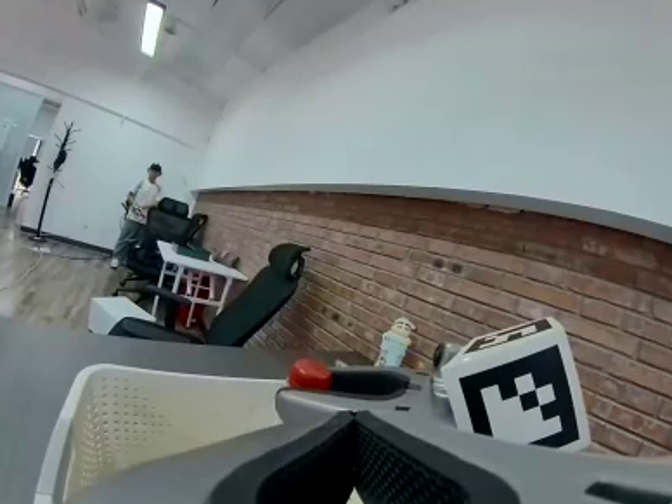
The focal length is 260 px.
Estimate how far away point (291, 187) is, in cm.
158.1
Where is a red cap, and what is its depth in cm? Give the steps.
Pixel: (310, 374)
Edge pixels: (289, 371), (332, 378)
Span in pixels = sqrt((332 - 289)^2 + (378 - 371)^2) = 44 px
Real span ≈ 3.4 cm
Depth = focal length * real span / span in pixels = 260 * 3.4 / 44 = 20.1 cm
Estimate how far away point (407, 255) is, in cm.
101.2
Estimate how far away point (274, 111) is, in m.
2.059
